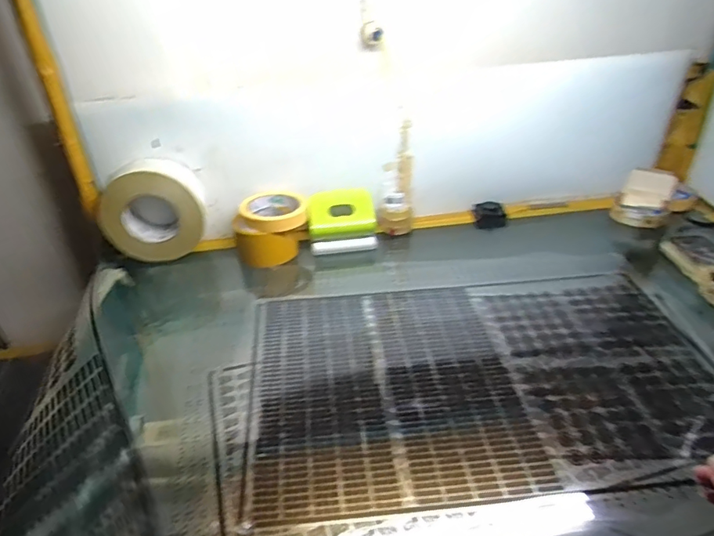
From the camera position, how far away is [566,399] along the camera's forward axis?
0.53 meters

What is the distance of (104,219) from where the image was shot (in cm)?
74.2

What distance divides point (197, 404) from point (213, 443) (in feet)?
0.21

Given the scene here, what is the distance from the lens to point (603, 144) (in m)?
1.02

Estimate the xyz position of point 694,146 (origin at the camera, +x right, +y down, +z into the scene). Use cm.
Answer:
(61.0, -21.6, 95.2)

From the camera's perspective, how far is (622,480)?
0.44 meters

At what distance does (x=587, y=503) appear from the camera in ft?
1.41

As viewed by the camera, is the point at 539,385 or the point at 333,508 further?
the point at 539,385

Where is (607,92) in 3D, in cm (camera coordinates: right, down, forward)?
(44.0, -30.5, 92.7)

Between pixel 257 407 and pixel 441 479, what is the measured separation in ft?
0.66

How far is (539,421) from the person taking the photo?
49.8 cm

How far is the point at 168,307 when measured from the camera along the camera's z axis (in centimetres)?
91.0

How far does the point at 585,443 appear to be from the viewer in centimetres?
47.7

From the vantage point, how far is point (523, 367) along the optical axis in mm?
571

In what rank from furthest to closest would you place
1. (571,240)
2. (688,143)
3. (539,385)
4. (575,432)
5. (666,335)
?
(688,143) → (571,240) → (666,335) → (539,385) → (575,432)

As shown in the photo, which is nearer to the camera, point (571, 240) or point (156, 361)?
point (571, 240)

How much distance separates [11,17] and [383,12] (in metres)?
0.94

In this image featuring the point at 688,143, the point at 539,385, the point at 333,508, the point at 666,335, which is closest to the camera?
the point at 333,508

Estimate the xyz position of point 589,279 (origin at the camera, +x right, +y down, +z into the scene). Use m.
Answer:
(0.326, 0.017, 0.725)

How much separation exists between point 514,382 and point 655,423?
13.5 centimetres

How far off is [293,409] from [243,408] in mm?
53

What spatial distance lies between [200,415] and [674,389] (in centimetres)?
49.7

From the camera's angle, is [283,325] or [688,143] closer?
[283,325]
